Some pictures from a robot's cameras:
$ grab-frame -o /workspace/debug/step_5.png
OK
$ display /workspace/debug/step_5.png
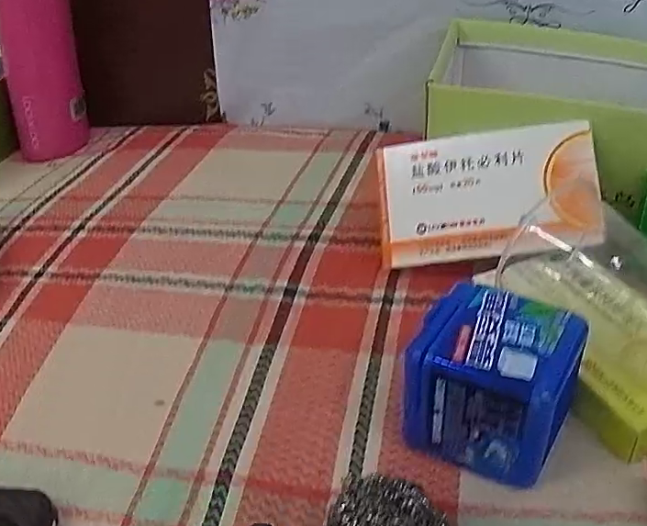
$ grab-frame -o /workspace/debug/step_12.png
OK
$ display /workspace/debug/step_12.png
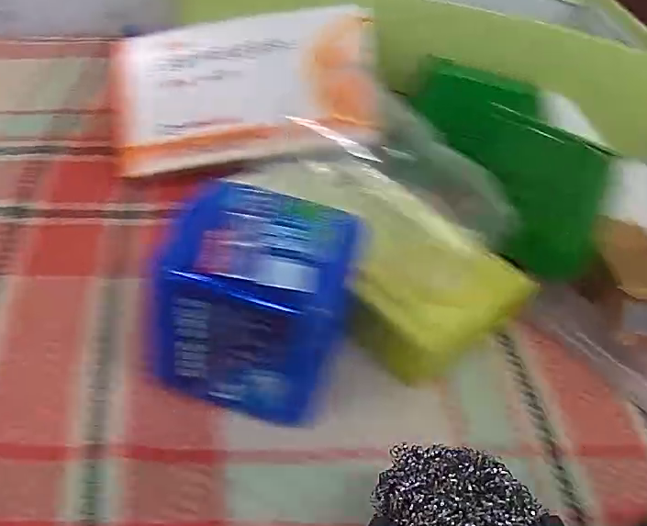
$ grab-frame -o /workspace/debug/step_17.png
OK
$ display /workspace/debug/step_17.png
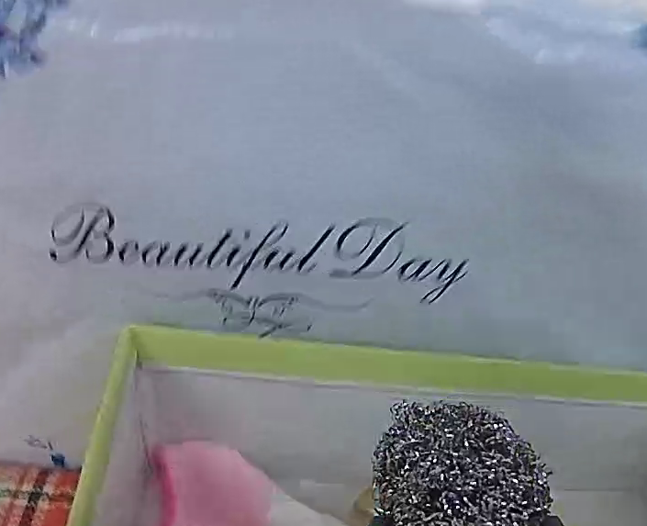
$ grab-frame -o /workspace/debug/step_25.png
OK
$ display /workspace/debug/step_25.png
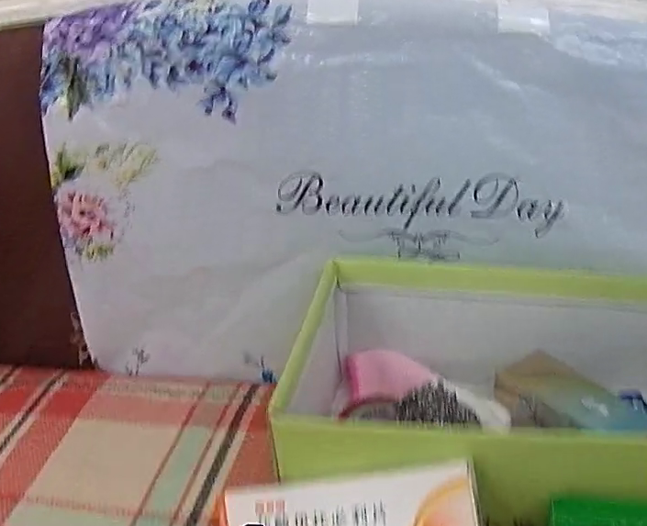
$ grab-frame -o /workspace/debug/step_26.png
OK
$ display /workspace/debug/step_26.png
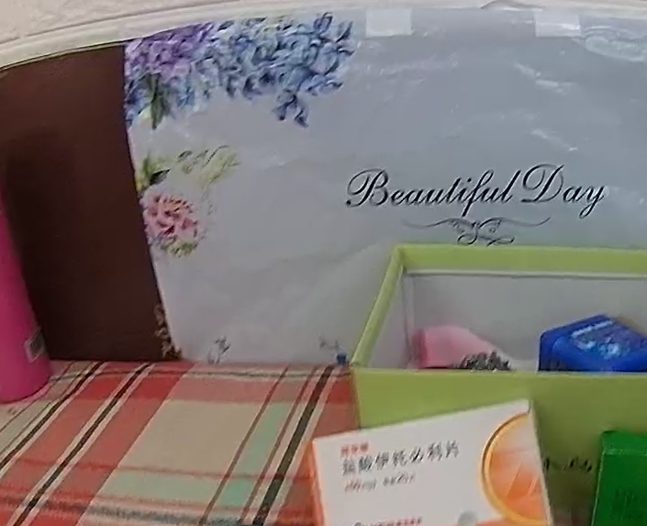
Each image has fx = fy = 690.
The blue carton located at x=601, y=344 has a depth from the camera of 13.8 inches.
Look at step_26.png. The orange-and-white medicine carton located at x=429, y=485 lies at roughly 11.8 inches from the camera.
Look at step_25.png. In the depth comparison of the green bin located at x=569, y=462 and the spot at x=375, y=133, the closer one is the green bin located at x=569, y=462.
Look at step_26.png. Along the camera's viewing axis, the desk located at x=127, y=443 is 17.3 inches out.
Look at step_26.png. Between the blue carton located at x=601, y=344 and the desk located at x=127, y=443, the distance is 12.2 inches.
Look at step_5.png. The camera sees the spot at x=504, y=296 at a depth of 10.1 inches.
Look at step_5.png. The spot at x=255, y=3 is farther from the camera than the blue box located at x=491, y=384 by 11.1 inches.
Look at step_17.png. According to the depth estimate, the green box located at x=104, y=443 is 9.0 inches from the camera.
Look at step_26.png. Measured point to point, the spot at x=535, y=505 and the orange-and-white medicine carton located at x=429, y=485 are 2.0 inches apart.
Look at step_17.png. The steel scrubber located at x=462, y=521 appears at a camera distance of 5.2 inches.
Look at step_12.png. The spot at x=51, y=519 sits 6.9 inches from the camera.
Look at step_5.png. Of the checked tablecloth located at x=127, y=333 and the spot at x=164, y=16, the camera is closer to the checked tablecloth located at x=127, y=333.
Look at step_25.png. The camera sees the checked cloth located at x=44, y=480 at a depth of 14.8 inches.
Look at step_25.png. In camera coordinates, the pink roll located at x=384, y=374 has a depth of 16.7 inches.
